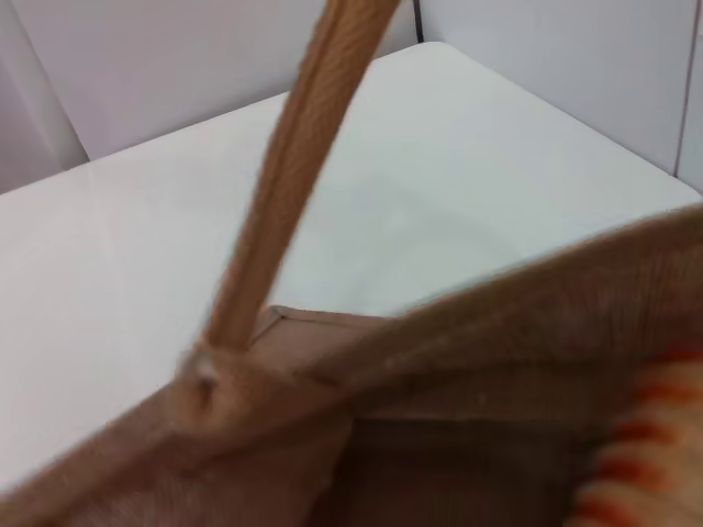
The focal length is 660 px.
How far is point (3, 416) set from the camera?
0.415 m

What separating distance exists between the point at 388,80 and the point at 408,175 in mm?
190

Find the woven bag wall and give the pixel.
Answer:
(493, 361)

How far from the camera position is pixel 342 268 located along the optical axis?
0.467 metres

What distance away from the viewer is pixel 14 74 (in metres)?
0.616

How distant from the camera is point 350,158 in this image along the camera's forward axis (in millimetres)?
585

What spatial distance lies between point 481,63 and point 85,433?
0.506 m

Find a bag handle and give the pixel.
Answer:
(292, 186)

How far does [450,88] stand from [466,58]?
0.067m

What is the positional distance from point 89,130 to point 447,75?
36.4cm

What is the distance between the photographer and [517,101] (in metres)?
0.608

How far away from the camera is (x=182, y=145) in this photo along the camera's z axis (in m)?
0.665

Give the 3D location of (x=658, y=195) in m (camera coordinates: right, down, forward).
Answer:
(0.207, -0.048, 0.465)

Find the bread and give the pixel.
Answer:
[644,468]

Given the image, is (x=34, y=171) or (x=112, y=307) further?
(x=34, y=171)

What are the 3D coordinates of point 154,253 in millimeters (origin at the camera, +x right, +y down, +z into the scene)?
(-161, -9, 525)

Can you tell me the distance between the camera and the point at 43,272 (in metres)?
0.530

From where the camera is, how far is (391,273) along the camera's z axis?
452mm

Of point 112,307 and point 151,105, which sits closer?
point 112,307
